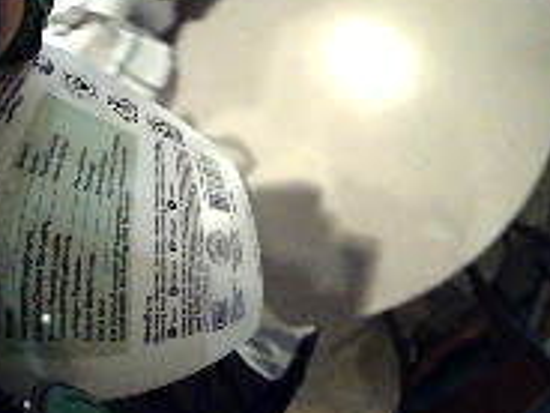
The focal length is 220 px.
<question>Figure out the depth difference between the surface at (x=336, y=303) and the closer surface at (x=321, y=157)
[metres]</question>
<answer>0.03 metres</answer>
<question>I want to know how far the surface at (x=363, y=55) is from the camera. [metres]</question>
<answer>0.11 metres</answer>
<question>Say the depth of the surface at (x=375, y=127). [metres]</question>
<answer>0.12 metres</answer>
